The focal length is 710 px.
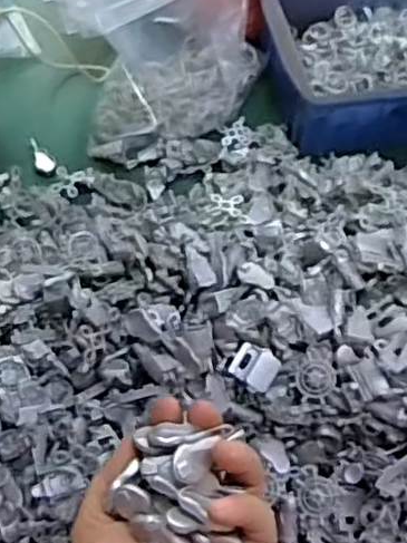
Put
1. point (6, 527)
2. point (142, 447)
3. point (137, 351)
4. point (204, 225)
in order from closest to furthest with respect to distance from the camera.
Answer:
point (142, 447) → point (6, 527) → point (137, 351) → point (204, 225)

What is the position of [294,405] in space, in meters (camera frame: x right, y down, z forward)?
(0.059, 0.086, 0.452)

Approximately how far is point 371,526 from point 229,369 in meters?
0.137

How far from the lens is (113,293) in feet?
1.565

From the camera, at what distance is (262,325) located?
46.5cm

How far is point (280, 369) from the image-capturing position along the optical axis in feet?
1.532

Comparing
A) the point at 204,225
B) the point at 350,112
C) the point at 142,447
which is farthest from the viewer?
the point at 350,112

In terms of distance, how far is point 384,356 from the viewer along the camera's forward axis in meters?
0.469

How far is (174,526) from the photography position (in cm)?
30.1

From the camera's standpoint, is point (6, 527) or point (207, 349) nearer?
point (6, 527)

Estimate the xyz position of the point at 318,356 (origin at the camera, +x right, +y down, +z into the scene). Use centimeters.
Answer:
(7.5, 5.6, 46.6)

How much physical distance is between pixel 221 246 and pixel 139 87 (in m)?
0.218

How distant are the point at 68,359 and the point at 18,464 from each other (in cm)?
7.5

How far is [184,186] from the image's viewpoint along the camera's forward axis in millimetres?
632

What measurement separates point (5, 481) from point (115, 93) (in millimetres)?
388

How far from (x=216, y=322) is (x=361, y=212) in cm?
15.6

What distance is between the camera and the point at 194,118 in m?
0.667

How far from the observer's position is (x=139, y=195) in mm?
610

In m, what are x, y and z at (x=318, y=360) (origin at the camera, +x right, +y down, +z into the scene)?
(0.075, 0.059, 0.462)

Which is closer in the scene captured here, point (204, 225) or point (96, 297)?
point (96, 297)

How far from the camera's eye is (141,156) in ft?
2.146

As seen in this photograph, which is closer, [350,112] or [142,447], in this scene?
[142,447]

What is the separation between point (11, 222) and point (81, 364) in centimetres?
18.6
